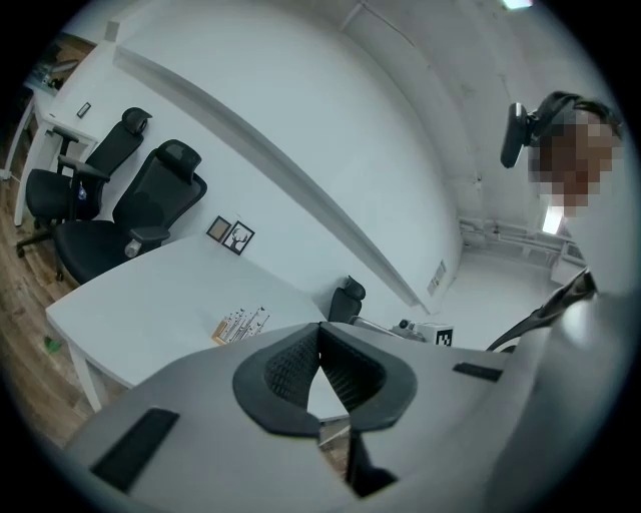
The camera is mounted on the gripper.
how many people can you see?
just one
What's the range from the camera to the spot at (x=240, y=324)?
Approximately 329 mm.
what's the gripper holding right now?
nothing, it's empty
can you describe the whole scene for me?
it's a wide fisheye view of a white-walled office with a wooden-look floor, a white table and some black office chairs. a couple of small framed pictures and a row of slim printed items sit on the table. on the right there's a person with a device strapped to their head, and a dark gripper pokes in at the bottom.
